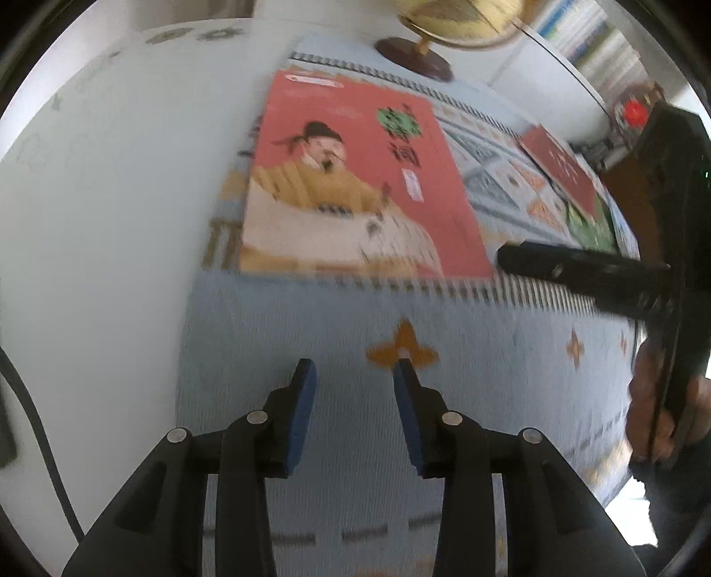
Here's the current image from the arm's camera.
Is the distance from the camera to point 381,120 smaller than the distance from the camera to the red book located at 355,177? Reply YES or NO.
NO.
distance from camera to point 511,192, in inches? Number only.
9
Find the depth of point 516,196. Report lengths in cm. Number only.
24
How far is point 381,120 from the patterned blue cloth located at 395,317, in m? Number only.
0.18
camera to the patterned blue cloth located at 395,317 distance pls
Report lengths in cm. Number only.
15
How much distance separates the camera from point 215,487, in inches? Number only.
4
